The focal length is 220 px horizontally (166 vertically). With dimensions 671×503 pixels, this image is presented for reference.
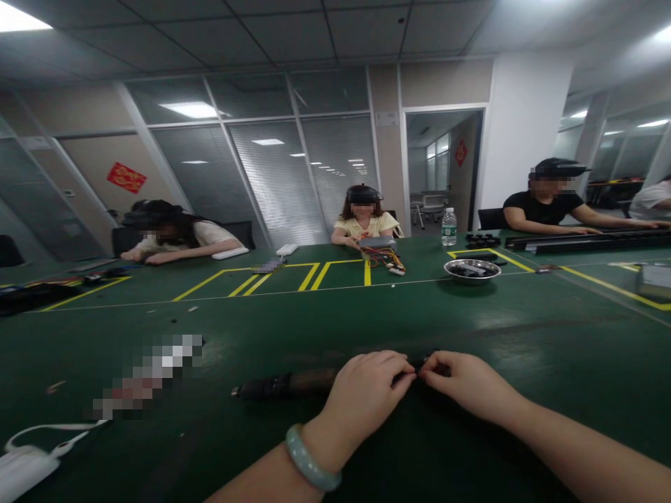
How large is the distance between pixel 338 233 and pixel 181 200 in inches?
119.56

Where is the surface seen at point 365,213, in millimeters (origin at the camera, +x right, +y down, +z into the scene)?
(188, -315, 1334)

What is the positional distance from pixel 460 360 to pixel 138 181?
477.0cm

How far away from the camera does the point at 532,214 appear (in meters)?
1.176

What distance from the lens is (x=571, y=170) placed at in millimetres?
894

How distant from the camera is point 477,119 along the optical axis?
2.227 m

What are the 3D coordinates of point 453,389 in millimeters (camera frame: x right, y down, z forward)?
(149, 234, 252)

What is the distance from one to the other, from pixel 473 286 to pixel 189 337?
726 mm

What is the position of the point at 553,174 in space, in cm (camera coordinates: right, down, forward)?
(114.1, -54.7, 93.1)

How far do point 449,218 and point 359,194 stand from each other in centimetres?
55.3

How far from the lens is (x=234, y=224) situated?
1.793 metres

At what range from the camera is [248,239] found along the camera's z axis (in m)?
1.831

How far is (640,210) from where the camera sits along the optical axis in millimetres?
1151

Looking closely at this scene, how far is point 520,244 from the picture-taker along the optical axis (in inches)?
30.34

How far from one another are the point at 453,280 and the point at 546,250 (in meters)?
0.480

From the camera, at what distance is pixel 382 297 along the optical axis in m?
0.575

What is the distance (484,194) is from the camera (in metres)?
2.560
